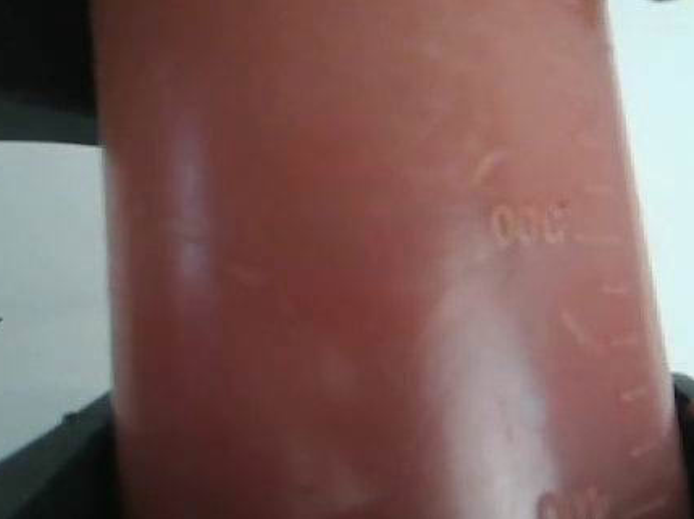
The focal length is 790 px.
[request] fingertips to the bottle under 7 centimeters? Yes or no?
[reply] yes
